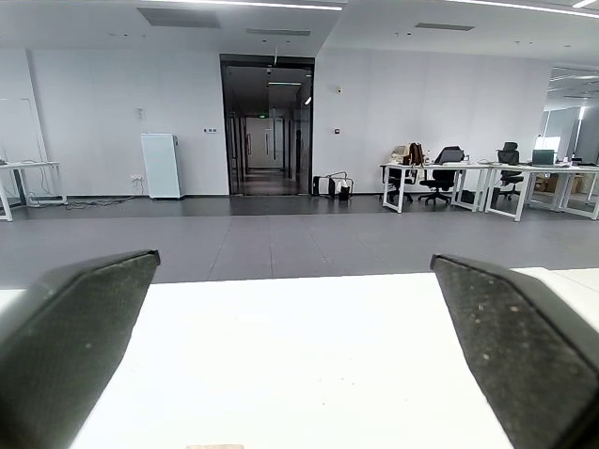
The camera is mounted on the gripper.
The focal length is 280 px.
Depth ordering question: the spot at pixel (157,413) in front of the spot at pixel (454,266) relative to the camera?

No

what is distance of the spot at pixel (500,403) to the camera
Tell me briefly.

Approximately 63mm.

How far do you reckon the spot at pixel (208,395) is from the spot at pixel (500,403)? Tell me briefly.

Around 229mm.

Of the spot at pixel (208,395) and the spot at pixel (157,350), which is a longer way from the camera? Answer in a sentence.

I think the spot at pixel (157,350).

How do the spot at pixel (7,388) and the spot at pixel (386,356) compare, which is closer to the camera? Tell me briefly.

The spot at pixel (7,388), I think.

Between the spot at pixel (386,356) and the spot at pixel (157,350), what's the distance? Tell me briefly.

Somewhere around 230mm.

